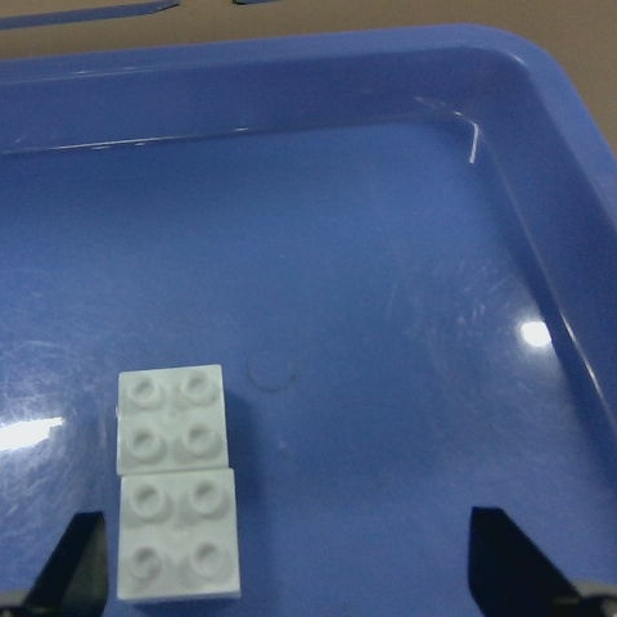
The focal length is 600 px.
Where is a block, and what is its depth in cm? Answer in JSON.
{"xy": [179, 527], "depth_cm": 16.2}
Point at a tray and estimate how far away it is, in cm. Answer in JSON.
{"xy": [387, 224], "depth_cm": 23.6}
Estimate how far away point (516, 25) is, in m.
0.30
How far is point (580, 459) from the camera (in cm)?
18.9
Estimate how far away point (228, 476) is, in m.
0.17
